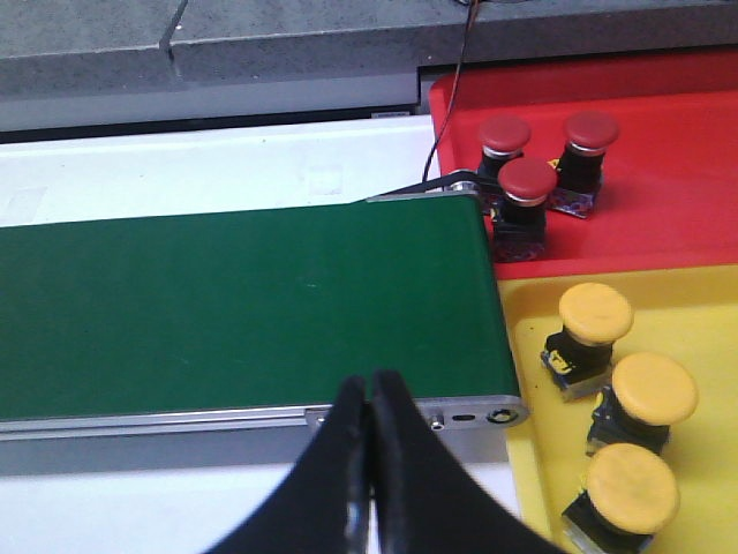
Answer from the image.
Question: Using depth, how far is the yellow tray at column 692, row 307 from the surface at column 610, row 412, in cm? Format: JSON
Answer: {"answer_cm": 13.8}

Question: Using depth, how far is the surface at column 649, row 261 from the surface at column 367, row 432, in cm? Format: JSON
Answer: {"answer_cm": 34.9}

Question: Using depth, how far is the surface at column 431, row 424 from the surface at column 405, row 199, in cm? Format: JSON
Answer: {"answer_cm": 15.7}

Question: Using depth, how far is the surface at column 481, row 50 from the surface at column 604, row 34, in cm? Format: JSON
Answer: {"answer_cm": 10.4}

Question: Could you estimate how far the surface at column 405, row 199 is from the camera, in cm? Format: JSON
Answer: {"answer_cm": 38.6}

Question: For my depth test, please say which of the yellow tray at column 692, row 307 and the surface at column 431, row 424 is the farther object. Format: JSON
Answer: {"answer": "yellow tray at column 692, row 307"}

